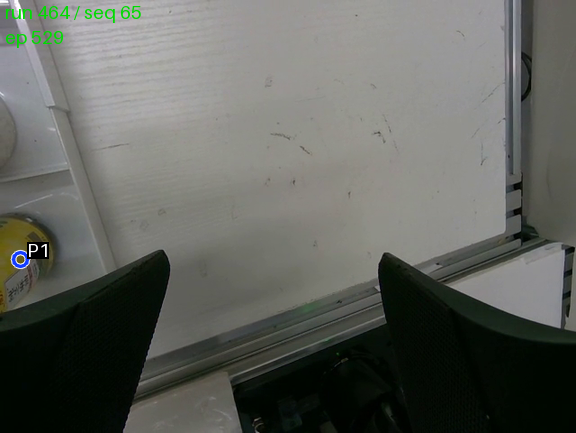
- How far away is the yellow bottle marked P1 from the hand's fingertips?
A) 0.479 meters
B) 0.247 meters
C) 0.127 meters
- C) 0.127 meters
